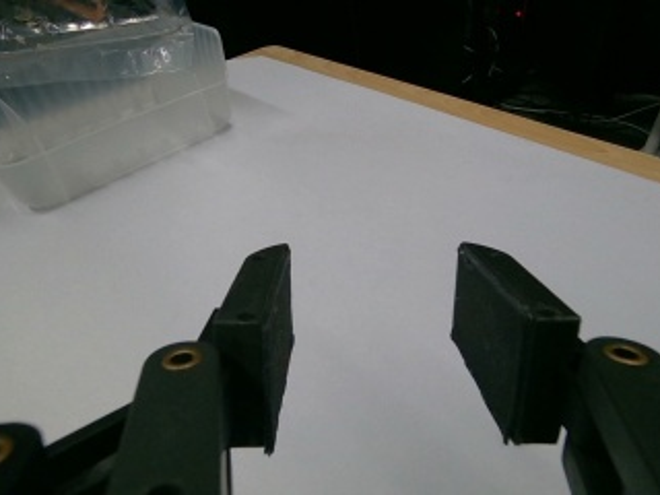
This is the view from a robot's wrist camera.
**Question:** Need to know if the spot at 217,153 is further from the camera than the spot at 81,232.
**Answer:** Yes

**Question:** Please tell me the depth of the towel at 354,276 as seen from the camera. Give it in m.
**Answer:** No towel visible

**Question:** Depth estimate for the spot at 335,176, please. Give it in m.
**Answer:** 0.389 meters

**Question:** Is the spot at 143,341 set back farther from the camera than the tub at 87,114?
**Answer:** No

